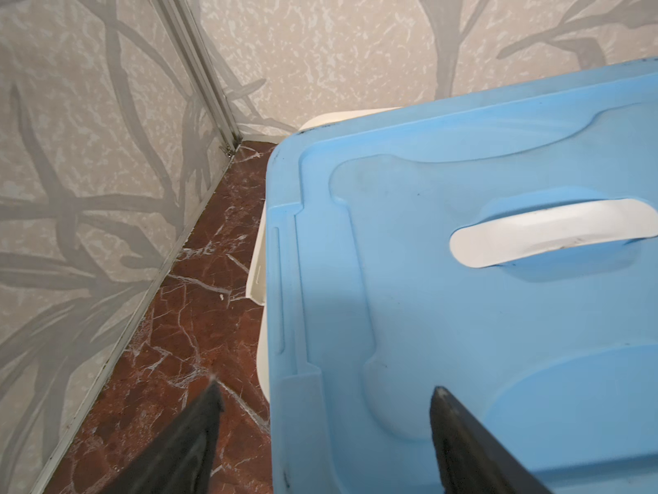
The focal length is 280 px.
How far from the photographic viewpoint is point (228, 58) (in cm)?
45.3

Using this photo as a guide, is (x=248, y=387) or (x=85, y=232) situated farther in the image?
(x=85, y=232)

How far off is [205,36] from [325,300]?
480 millimetres

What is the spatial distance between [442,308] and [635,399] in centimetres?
8.4

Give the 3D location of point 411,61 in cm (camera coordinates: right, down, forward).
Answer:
(11.7, -24.7, 39.7)

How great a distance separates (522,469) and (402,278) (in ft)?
0.337

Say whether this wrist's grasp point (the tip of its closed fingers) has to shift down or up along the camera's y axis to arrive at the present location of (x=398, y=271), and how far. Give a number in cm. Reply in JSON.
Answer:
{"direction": "up", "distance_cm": 3.7}

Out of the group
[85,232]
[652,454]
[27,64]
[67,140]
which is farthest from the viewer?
[85,232]

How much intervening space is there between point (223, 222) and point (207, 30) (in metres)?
0.279

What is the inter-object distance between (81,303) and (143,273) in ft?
0.296

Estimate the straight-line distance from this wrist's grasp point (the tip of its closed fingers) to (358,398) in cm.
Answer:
4.6

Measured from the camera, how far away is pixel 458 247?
0.545ft

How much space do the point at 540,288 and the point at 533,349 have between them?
0.032m

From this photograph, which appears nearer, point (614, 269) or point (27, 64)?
point (614, 269)

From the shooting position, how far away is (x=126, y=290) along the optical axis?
412 millimetres

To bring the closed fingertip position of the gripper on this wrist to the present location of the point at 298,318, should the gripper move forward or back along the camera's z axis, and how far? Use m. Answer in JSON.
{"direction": "forward", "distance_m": 0.059}

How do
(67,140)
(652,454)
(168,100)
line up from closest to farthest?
(652,454) → (67,140) → (168,100)

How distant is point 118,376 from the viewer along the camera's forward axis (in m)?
0.333

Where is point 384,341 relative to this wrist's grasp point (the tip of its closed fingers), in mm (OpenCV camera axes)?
(31, -5, 51)

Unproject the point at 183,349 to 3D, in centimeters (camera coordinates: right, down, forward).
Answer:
(-18.2, 11.9, 34.2)

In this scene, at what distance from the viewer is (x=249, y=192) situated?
46.4cm

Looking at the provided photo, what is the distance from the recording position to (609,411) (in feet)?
0.401

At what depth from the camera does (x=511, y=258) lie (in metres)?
0.158

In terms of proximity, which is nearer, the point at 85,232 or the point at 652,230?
the point at 652,230

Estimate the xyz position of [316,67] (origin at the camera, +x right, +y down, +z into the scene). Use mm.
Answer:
(-20, -263, 434)

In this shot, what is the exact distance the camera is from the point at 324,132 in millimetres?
222

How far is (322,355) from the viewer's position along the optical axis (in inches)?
5.63
